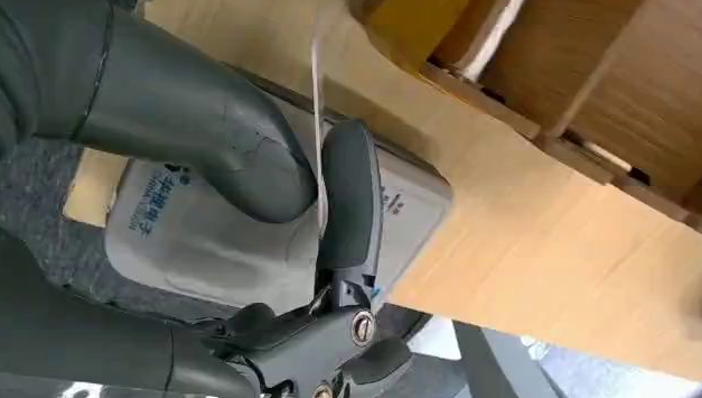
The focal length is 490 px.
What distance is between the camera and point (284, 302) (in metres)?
0.205

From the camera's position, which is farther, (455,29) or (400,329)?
(400,329)

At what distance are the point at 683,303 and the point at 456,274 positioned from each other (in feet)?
0.789

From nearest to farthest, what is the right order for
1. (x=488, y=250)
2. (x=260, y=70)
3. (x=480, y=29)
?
1. (x=480, y=29)
2. (x=260, y=70)
3. (x=488, y=250)

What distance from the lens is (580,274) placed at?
31.9 centimetres

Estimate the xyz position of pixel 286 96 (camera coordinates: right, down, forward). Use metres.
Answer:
(-0.024, -0.036, 0.176)

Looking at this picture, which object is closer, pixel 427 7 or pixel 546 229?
pixel 427 7

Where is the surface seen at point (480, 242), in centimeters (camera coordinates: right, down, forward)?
(7.1, 2.4, 27.0)

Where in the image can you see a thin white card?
(316, 120)

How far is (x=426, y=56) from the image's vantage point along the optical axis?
134 mm

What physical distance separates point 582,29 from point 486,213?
0.448 ft

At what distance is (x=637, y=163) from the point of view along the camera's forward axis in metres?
0.185

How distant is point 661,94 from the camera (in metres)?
0.175

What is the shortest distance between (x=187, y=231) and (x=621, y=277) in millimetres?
299

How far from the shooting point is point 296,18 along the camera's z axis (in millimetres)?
175

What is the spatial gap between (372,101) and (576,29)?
0.276 ft

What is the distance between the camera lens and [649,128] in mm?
180

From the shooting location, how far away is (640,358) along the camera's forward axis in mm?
420

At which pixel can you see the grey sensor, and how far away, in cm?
(186, 239), 17.9 cm
